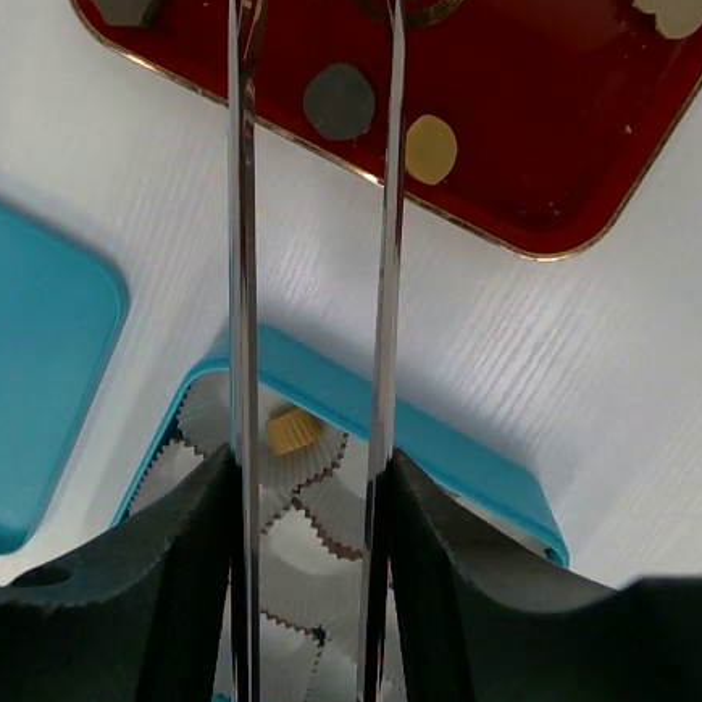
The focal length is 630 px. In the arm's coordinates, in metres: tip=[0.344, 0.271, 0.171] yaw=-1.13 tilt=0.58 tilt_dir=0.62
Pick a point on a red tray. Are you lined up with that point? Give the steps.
Red tray: pixel (562, 91)
Going straight down, the gripper lands at: (353, 320)
Gap right in the picture ≈ 0.082 m
Gap up in the picture ≈ 0.098 m
Picture right, in the arm's axes = (cos(yaw), sin(yaw)) = (cos(-1.13), sin(-1.13)) = (0.427, -0.904)
Picture up, in the arm's axes = (-sin(yaw), cos(yaw)) = (0.904, 0.427)
Move = gap right · picture right + gap up · picture up = 0.082 · (0.427, -0.904) + 0.098 · (0.904, 0.427) = (0.124, -0.032) m
Goal = tip + move = (0.344, 0.271) + (0.124, -0.032) = (0.468, 0.239) m
Length of the move = √(0.124² + (-0.032)²) = 0.128 m
Lined up (within 0.02 m)? 0.128 ≥ 0.02, so no
